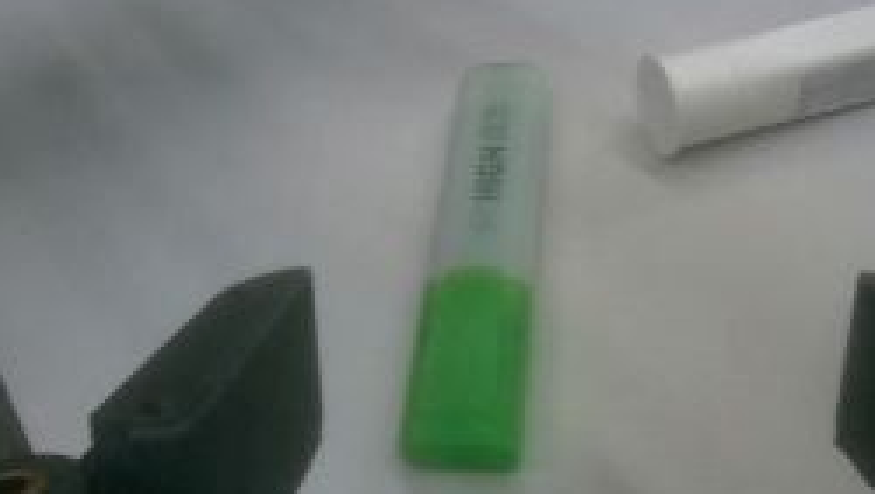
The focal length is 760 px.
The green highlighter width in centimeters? 2.3 cm
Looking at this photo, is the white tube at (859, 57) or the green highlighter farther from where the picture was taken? the white tube
